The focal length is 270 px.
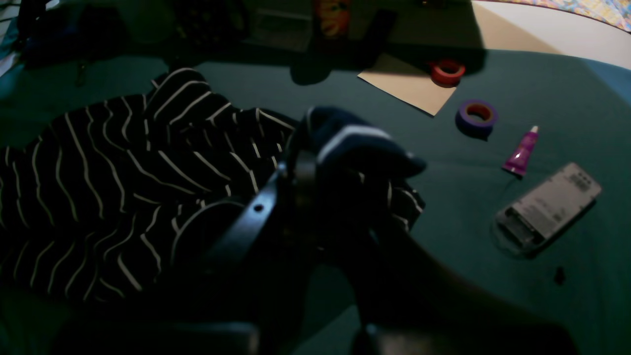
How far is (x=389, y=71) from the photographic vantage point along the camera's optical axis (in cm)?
44.2

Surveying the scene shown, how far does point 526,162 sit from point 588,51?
0.319 meters

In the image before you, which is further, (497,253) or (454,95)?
(454,95)

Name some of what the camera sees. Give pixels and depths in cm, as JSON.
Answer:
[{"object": "purple tape roll", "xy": [475, 115], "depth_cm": 39.5}, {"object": "red tape roll", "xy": [446, 71], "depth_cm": 44.0}, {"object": "paper sheet", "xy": [409, 83], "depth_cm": 42.9}, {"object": "purple tube", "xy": [521, 151], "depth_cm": 35.9}]

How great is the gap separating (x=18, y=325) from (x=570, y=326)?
0.541 metres

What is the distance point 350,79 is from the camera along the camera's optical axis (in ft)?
1.421

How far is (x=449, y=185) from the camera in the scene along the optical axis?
339 millimetres

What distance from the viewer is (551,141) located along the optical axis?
0.374 meters

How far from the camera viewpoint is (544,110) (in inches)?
15.88

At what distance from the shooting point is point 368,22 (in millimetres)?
507

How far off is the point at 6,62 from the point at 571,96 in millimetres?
936

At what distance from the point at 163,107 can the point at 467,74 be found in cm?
45.7

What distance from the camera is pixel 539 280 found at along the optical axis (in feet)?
0.933

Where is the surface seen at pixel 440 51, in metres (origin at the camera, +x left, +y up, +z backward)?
(-0.218, 0.220, -0.469)

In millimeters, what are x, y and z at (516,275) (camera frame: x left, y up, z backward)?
(-214, -105, -286)

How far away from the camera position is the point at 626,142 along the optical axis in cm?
37.3

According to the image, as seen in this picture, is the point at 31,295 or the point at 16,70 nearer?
the point at 31,295

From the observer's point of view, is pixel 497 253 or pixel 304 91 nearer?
pixel 497 253
